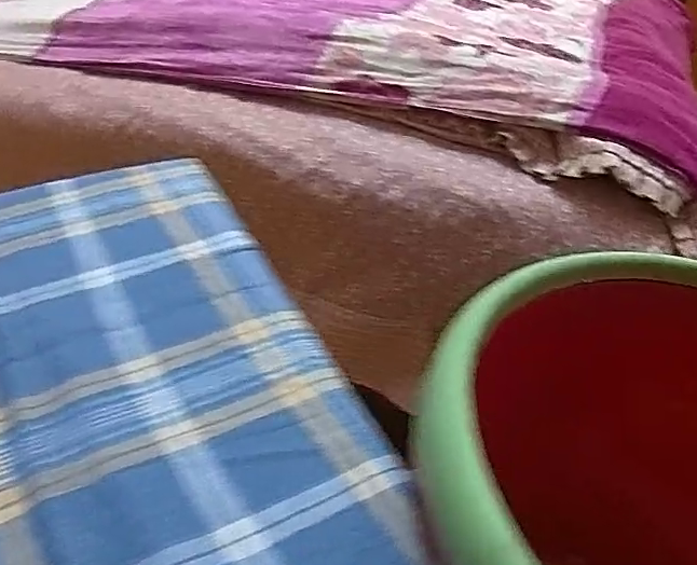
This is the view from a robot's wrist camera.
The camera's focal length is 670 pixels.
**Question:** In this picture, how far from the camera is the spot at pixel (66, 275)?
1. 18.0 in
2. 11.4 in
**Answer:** 2. 11.4 in

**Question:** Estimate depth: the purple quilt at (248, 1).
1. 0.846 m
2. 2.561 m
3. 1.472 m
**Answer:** 1. 0.846 m

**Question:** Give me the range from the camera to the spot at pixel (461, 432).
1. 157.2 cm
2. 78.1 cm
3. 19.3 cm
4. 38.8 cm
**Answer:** 3. 19.3 cm

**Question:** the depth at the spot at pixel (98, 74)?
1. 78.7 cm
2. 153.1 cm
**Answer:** 1. 78.7 cm

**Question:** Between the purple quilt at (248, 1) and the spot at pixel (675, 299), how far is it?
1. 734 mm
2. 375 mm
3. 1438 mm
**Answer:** 1. 734 mm

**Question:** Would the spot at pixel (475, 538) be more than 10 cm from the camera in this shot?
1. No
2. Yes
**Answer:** 2. Yes

